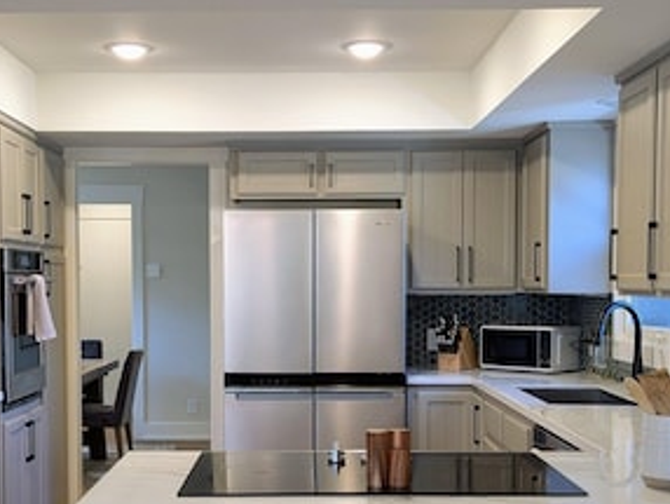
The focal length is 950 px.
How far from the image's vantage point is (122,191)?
804 cm

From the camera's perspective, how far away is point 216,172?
5.17 meters

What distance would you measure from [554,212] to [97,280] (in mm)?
4672

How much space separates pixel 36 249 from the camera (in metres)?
4.72

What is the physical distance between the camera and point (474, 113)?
466 cm

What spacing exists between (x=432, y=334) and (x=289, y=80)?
1.59 meters

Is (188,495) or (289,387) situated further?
(289,387)

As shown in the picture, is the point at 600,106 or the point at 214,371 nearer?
the point at 600,106

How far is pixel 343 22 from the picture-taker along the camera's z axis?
3802 mm

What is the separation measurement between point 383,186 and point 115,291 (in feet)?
12.1

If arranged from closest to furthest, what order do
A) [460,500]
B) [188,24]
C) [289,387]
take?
1. [460,500]
2. [188,24]
3. [289,387]

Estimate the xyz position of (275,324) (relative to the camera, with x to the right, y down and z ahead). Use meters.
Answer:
(-0.30, 0.37, 4.73)

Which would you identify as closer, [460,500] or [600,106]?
[460,500]

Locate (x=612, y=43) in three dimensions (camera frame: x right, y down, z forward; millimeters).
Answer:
(874, -650, 3113)

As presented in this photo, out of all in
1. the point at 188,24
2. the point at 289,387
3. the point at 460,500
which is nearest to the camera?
the point at 460,500

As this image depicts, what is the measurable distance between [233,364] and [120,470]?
2.31m

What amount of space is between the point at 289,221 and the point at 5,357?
151cm

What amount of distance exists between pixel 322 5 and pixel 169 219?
552 centimetres

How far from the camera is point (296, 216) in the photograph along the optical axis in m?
4.77

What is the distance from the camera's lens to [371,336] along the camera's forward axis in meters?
4.75

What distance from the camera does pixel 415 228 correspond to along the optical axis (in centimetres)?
516

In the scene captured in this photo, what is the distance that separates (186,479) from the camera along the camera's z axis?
7.54 feet

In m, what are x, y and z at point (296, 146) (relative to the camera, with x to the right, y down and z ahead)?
(-0.21, -0.55, 5.08)
